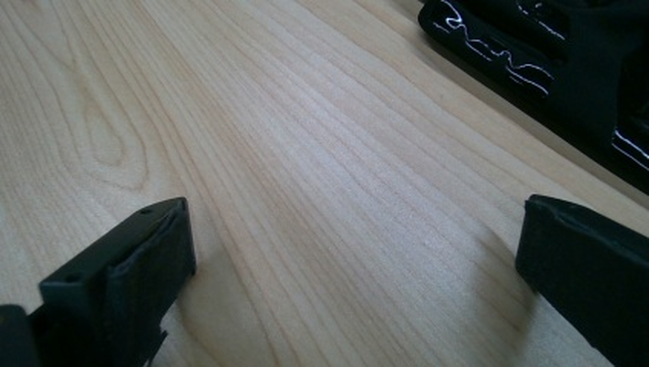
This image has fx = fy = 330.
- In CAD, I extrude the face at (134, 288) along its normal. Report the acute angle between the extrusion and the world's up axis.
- 89 deg
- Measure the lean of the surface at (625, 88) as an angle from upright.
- 69 deg
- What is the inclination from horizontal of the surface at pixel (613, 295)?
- 88 deg
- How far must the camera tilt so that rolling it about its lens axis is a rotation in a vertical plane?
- 63 deg
